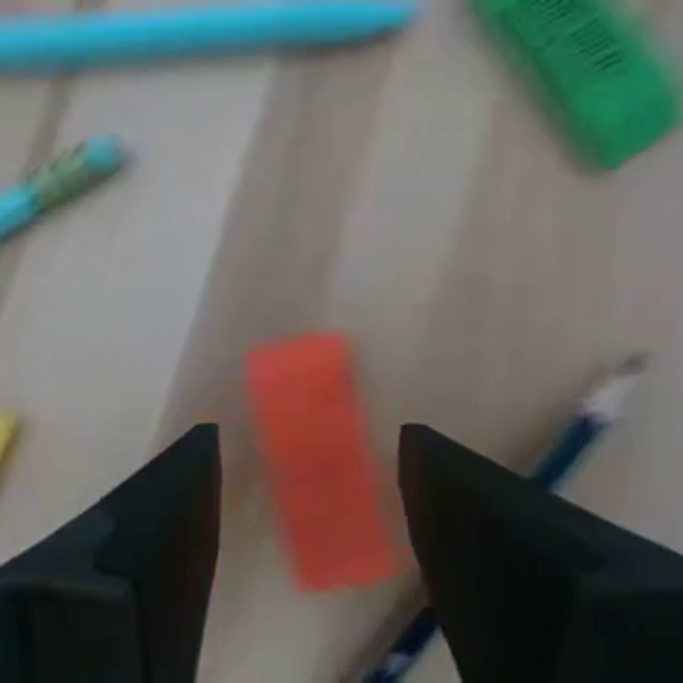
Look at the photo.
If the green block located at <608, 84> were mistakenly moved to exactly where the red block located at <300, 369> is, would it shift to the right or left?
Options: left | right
left
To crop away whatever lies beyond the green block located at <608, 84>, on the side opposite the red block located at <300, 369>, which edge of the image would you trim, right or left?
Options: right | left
right
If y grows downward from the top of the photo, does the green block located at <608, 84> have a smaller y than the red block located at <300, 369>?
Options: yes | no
yes
